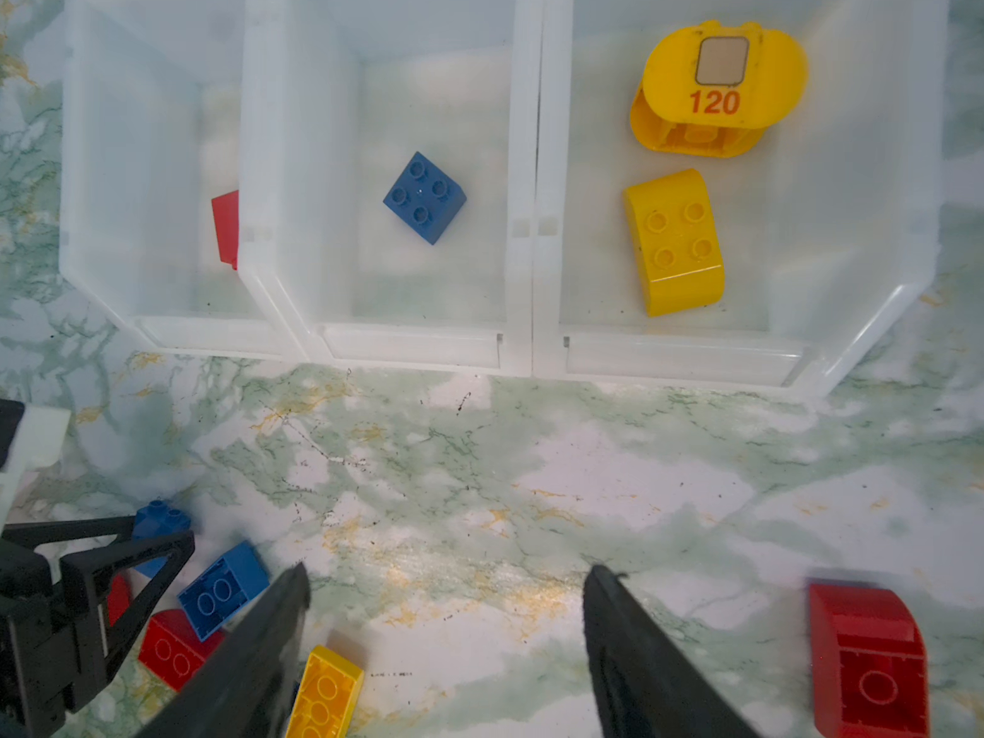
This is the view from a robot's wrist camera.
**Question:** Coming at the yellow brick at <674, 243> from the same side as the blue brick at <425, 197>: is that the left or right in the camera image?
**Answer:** left

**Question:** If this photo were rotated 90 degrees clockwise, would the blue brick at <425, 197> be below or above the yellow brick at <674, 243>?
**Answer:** above

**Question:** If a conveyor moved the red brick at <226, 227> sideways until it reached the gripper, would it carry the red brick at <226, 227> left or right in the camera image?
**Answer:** right

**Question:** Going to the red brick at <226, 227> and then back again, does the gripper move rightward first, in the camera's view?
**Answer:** no

